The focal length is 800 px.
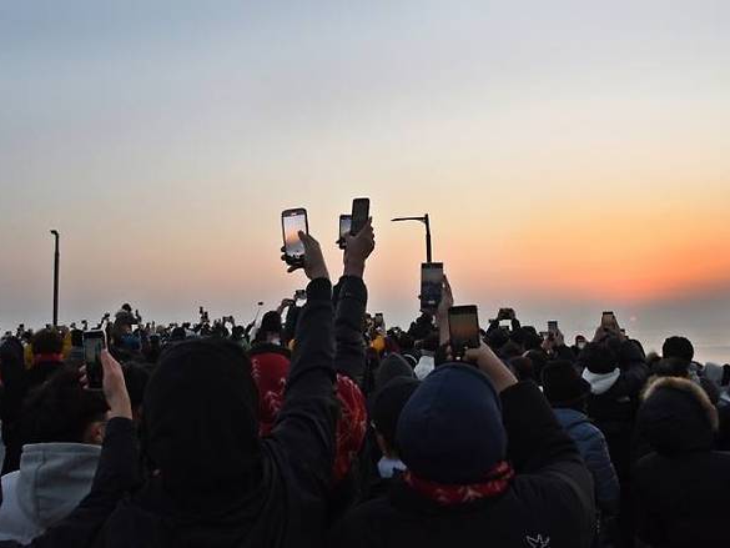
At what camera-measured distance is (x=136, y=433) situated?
107 inches

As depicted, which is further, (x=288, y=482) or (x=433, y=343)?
(x=433, y=343)

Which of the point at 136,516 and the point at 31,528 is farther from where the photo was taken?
the point at 31,528

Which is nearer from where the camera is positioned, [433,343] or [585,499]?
[585,499]

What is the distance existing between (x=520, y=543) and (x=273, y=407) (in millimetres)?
1008

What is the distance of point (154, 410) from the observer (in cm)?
216

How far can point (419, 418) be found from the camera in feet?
7.56

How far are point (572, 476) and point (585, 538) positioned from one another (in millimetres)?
208

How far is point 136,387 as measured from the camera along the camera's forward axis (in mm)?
3705

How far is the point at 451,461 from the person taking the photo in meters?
2.24

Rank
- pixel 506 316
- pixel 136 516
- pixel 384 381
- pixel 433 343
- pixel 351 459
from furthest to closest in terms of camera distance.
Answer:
1. pixel 506 316
2. pixel 433 343
3. pixel 384 381
4. pixel 351 459
5. pixel 136 516

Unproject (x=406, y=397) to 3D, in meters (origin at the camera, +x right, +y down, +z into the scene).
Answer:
(0.18, 0.53, 3.39)

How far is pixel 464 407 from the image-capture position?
7.50ft

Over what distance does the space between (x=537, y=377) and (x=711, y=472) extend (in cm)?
298

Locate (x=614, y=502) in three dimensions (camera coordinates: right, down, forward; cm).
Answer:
(166, 152, 528)

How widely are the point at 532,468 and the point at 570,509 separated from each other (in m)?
0.31

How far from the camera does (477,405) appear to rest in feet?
7.55

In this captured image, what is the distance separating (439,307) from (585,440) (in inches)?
69.5

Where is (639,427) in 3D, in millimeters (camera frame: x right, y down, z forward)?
(1539, 861, 4437)

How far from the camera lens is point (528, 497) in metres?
2.34

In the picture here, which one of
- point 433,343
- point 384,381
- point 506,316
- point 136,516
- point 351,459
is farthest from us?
point 506,316

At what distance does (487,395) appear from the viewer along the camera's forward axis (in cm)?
236

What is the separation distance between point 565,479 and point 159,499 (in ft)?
4.01
